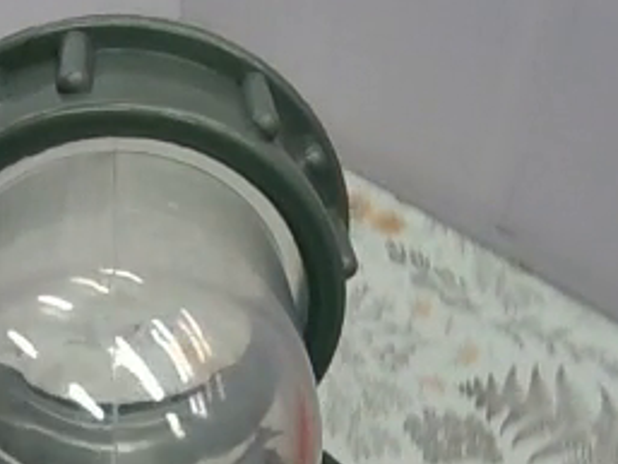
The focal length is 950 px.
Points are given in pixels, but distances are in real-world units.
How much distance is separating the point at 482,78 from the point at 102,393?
76.7cm

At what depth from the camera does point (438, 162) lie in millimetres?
902

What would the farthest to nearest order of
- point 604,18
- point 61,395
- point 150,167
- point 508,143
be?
point 508,143, point 604,18, point 150,167, point 61,395

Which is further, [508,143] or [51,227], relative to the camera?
[508,143]

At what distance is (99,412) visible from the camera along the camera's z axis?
3.54 inches

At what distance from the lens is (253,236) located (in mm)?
123

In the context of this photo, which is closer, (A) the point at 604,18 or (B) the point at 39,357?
(B) the point at 39,357

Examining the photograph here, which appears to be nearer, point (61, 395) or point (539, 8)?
point (61, 395)

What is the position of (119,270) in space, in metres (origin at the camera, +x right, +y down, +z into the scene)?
(-0.020, 0.004, 0.099)

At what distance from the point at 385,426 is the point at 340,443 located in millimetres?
39

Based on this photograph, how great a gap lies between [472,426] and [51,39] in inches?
26.37

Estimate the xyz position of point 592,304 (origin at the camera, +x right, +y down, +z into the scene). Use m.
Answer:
(0.236, 0.064, 0.854)

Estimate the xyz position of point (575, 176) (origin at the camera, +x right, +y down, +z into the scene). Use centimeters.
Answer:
(20.8, -4.1, 81.3)

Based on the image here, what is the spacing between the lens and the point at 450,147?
0.886 m

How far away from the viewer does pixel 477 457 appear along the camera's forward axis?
725mm

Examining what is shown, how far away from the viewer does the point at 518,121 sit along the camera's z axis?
82.3 cm

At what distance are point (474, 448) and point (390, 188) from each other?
0.312 metres

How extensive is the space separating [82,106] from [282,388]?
4.1cm

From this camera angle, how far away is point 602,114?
0.771 metres

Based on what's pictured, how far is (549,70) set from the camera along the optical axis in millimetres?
783

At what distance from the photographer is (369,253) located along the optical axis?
0.875 meters

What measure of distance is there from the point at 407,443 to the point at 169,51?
0.643 m

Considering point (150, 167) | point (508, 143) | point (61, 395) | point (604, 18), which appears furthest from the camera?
point (508, 143)
